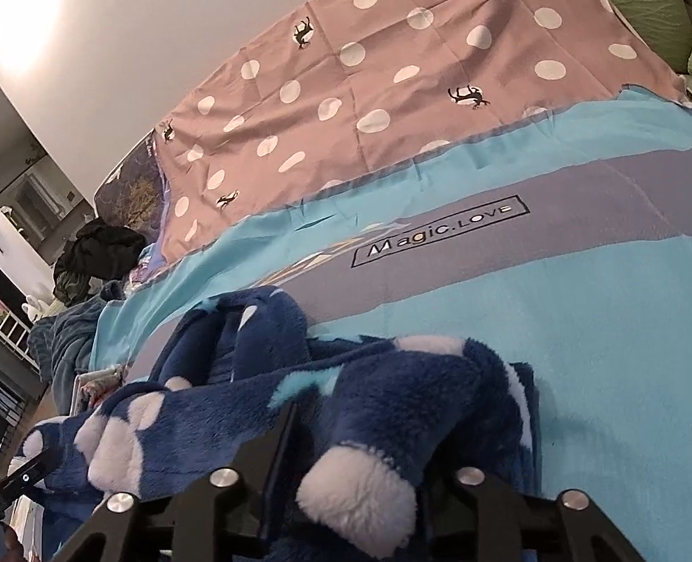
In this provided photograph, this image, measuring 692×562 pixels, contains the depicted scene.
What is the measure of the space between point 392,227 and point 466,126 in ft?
1.126

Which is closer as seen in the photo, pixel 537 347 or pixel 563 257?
pixel 537 347

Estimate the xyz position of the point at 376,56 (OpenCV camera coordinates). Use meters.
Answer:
(0.075, -0.574, 0.776)

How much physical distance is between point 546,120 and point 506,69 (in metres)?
0.217

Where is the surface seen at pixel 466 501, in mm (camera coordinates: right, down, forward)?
(28, 50, 66)

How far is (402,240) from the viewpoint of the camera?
0.325 meters

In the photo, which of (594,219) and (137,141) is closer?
(594,219)

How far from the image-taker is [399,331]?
9.25 inches

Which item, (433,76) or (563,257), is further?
(433,76)

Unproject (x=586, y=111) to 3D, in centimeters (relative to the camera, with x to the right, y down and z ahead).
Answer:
(37.3, -28.2, 42.3)

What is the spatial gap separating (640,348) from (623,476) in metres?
0.070

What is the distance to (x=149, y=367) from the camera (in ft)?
1.414

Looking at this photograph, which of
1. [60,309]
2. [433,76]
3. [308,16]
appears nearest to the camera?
[433,76]

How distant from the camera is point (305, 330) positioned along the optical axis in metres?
0.239

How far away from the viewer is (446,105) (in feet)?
2.075

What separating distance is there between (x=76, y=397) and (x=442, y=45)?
106.8cm

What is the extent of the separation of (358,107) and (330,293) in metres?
0.590

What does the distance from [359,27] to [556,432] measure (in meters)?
0.992

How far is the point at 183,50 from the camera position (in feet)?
3.242

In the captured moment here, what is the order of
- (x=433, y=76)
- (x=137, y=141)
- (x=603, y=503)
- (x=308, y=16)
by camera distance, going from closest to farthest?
1. (x=603, y=503)
2. (x=433, y=76)
3. (x=308, y=16)
4. (x=137, y=141)

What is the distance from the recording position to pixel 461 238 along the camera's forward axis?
28.0cm

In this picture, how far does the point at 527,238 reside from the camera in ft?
0.787

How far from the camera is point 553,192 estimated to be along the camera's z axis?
0.271 meters
